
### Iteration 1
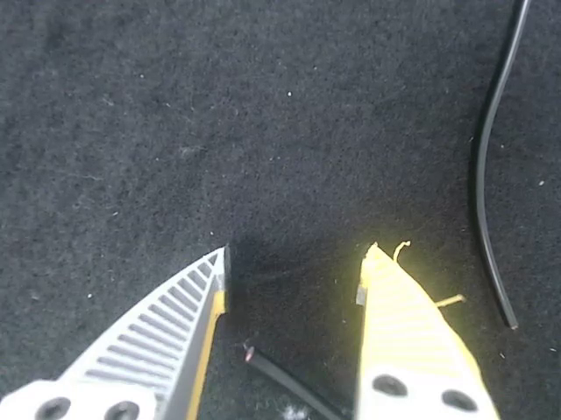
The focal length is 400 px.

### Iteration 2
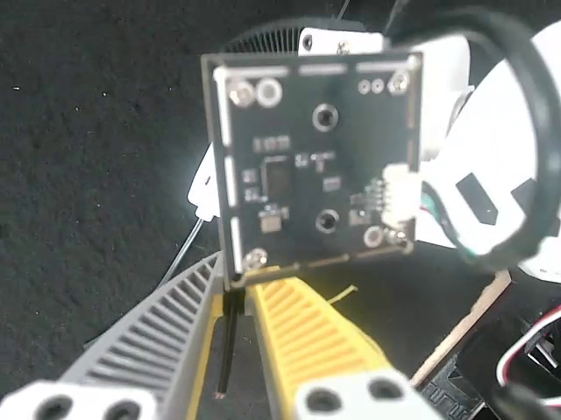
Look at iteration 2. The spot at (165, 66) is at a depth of 11.2 in.
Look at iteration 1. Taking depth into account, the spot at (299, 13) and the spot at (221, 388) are 4.8 in apart.
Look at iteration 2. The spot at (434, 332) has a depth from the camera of 10.5 in.
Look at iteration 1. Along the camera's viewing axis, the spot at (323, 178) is 5.1 in out.
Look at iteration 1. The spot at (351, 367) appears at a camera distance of 5.2 in.
